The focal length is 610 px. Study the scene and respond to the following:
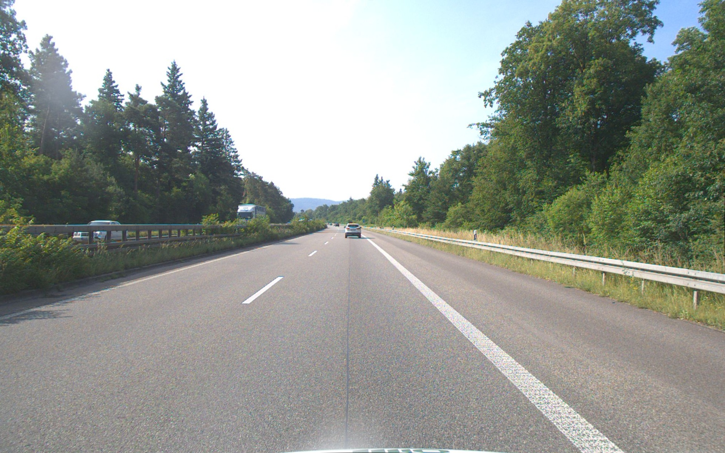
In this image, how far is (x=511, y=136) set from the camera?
6142cm

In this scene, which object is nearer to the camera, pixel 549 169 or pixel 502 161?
pixel 549 169

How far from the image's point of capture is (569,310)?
1085 centimetres

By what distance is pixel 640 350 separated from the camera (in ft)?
24.6

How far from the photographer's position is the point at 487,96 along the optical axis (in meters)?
63.5

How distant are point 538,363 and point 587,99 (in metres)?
55.9

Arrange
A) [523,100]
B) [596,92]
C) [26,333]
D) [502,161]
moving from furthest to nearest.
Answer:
[502,161], [523,100], [596,92], [26,333]

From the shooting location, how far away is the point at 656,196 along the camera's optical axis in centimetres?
3405

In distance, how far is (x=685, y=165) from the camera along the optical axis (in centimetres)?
3422

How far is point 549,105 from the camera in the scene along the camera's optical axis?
6472 cm

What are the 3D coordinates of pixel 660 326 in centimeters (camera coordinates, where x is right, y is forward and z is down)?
(443, 923, 150)

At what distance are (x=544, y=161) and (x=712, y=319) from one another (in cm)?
5589

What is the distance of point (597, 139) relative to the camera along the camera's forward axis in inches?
2378

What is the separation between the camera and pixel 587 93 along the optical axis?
190 ft

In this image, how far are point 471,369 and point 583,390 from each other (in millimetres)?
1197

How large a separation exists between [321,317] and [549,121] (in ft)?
194

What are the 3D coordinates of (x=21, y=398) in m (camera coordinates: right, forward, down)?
(-3.01, 5.28, 1.45)

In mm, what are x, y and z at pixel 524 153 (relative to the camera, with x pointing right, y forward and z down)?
(16029, 62765, -6847)

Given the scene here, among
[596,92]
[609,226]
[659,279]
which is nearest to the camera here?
[659,279]

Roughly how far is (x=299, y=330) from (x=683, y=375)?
4.87 meters

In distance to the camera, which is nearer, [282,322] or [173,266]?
[282,322]

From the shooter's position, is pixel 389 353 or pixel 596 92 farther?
pixel 596 92

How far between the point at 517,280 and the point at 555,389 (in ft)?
37.2
